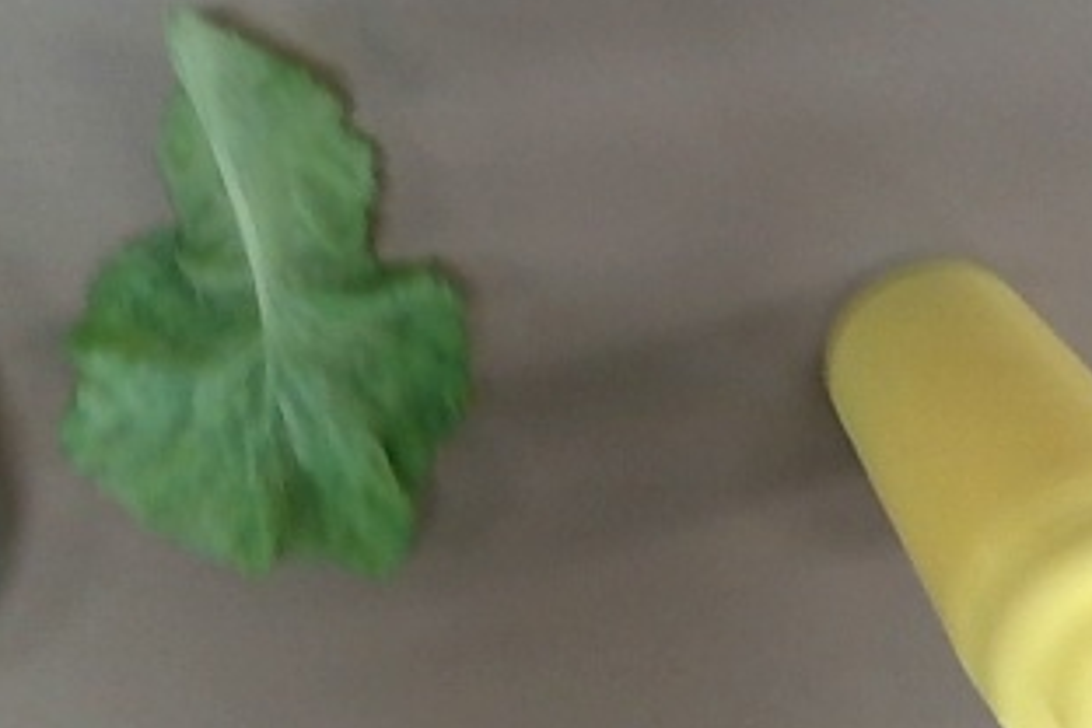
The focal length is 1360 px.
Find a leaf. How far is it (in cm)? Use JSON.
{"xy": [274, 383], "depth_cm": 39.4}
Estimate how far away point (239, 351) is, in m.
0.39
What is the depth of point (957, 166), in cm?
38.7
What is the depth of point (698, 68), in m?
0.37
